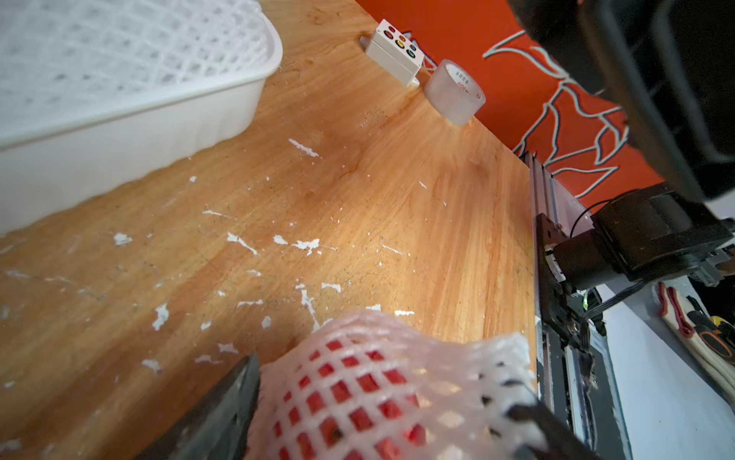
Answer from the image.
jaws-to-tape roll translation: right 13.1 centimetres; up 7.2 centimetres; forward 38.1 centimetres
end effector tip to the white tray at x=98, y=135 distance: 14.1 centimetres
